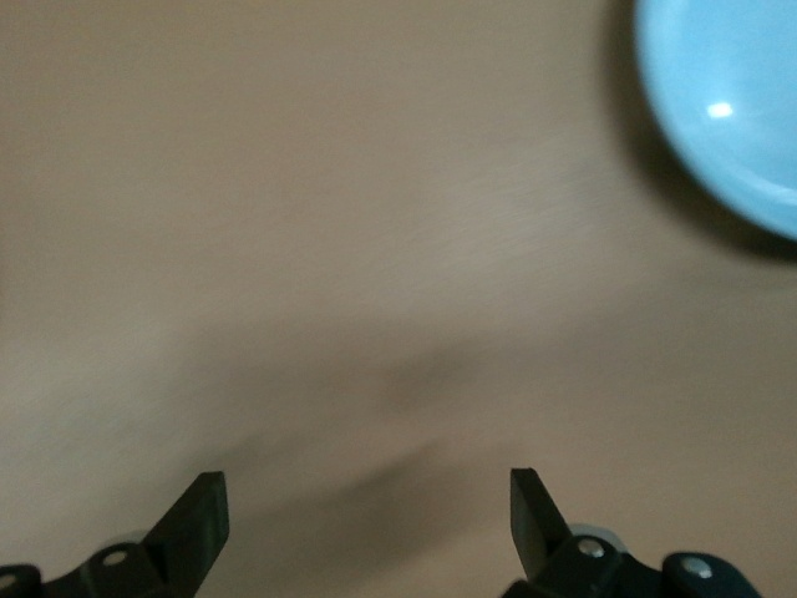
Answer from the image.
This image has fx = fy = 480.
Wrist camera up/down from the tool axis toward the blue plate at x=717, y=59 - Up
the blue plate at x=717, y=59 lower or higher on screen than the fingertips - Higher
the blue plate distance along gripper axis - 7.7 cm
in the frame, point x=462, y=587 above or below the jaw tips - Below
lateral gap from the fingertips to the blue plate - 16.0 cm right
